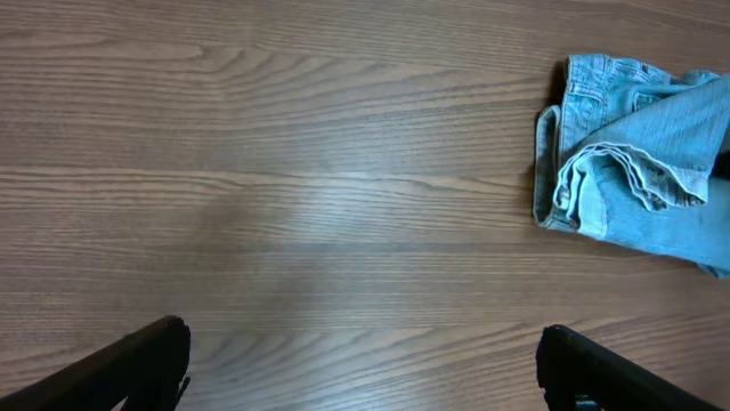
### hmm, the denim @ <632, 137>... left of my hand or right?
The denim @ <632, 137>? right.

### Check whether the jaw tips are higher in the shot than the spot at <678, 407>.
Yes.

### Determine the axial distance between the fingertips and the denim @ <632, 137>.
Approximately 13.1 inches.

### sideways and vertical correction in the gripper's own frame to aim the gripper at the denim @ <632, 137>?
Move 11.7 inches to the right and 1.5 inches down.

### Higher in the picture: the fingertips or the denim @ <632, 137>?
The denim @ <632, 137> is higher in the picture.

